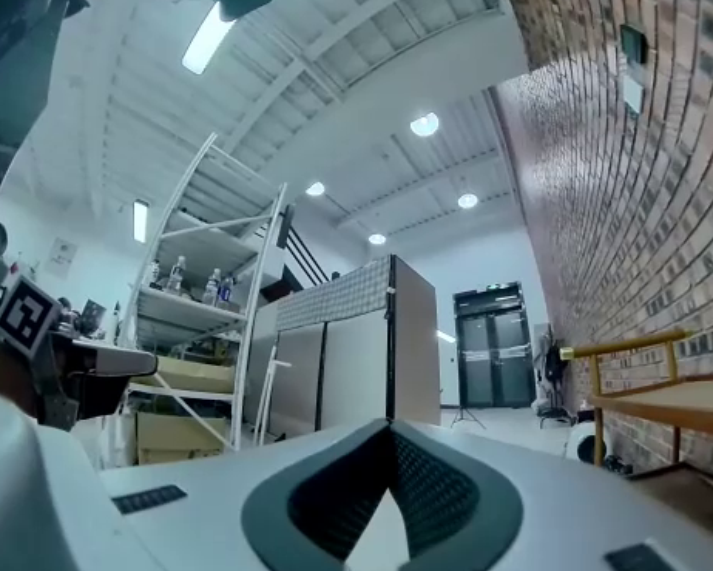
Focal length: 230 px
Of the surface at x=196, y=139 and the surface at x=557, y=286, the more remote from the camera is the surface at x=557, y=286.
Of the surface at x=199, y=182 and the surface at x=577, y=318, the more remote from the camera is the surface at x=577, y=318.
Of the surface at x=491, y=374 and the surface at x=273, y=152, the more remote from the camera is the surface at x=491, y=374.
